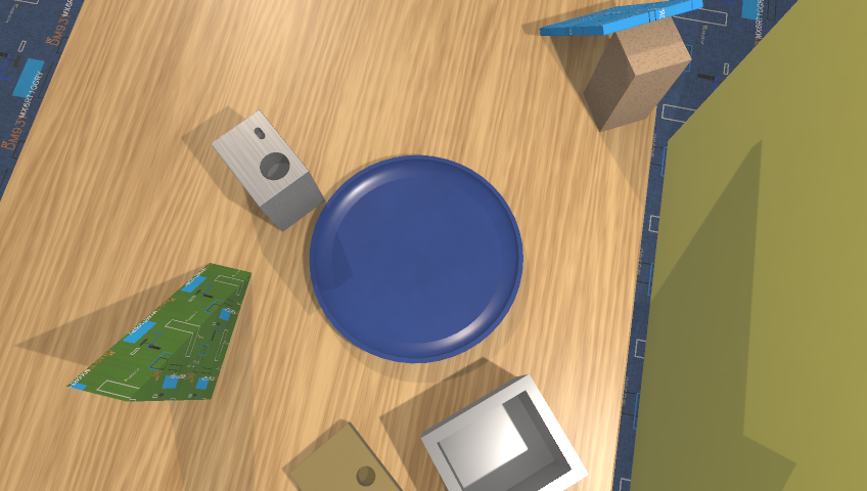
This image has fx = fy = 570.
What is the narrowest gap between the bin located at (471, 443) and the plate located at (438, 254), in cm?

4

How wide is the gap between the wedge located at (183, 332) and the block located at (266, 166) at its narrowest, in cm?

5

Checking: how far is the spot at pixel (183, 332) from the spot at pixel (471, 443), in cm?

24

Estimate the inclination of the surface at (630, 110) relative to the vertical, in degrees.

0

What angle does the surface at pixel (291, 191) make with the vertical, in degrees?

0

